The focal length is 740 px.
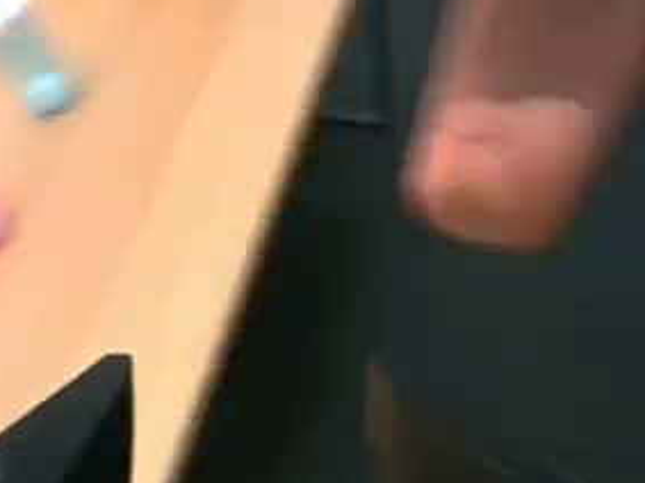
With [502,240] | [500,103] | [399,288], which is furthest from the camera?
[399,288]

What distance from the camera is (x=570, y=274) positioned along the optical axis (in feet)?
1.392

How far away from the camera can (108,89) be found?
333 millimetres

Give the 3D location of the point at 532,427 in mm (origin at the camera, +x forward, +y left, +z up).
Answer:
(387, -101, -92)

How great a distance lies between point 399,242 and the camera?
0.444 meters

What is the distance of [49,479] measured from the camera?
65 mm

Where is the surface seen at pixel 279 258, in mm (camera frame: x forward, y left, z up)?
(448, 27, -10)

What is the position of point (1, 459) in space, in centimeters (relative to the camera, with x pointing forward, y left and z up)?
(6.8, 3.1, -2.1)

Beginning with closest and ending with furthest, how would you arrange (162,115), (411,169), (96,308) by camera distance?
(96,308)
(162,115)
(411,169)

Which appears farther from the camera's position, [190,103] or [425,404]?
[190,103]

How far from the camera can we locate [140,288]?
280mm

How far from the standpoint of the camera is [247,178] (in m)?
0.300

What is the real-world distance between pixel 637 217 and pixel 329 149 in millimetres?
176

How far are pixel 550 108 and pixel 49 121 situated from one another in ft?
0.911

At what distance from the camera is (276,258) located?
1.471 ft

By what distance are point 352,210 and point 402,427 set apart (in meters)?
0.367

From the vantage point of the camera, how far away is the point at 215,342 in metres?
0.266

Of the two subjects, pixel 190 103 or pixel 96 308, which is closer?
pixel 96 308

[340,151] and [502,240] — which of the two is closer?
[502,240]

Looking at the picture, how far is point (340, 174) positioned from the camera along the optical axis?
1.550 feet

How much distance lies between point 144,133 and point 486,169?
0.761ft

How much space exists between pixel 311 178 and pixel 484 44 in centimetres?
37.8

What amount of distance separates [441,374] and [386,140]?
0.155 meters
